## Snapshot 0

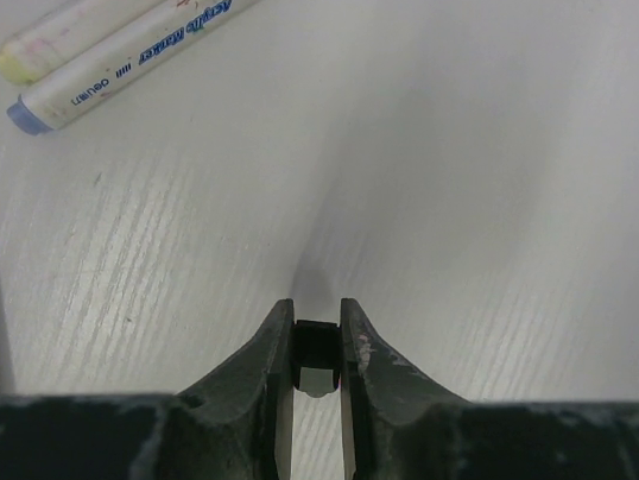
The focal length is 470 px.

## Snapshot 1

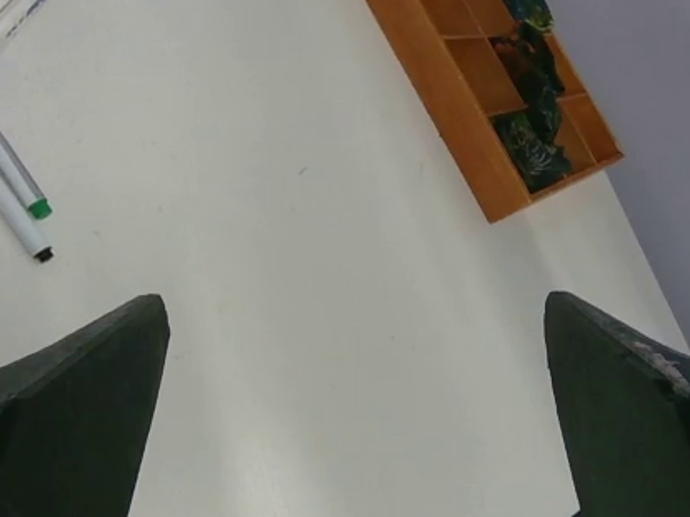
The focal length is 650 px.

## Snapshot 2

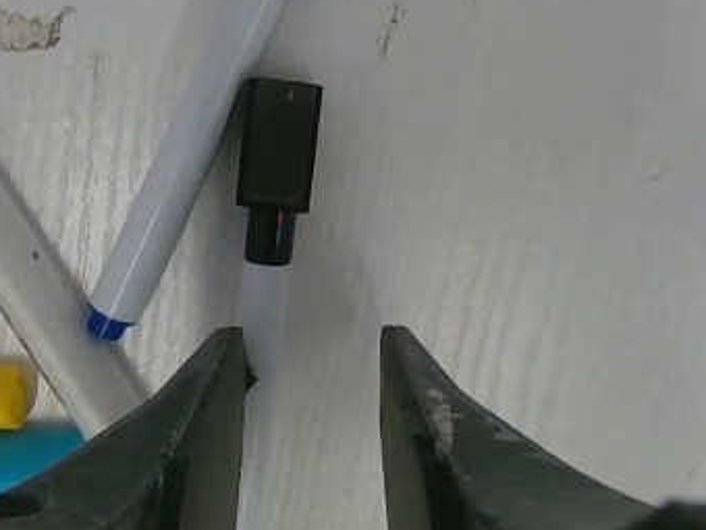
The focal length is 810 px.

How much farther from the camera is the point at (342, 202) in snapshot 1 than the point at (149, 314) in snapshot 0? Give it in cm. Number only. 33.9
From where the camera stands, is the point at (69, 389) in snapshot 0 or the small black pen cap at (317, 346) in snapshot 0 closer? small black pen cap at (317, 346) in snapshot 0
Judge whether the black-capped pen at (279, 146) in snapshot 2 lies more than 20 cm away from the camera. no
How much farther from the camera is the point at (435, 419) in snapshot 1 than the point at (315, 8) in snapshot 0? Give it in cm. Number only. 32.0
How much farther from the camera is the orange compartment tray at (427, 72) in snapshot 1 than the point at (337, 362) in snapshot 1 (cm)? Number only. 16.9
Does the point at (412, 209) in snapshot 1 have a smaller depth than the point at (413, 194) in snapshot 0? no
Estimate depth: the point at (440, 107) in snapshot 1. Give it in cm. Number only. 60.1
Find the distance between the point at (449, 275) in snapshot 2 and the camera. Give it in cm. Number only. 15.9
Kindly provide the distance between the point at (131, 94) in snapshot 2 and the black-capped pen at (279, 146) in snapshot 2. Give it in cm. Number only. 3.0
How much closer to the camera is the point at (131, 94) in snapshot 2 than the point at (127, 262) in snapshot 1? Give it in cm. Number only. 21.8
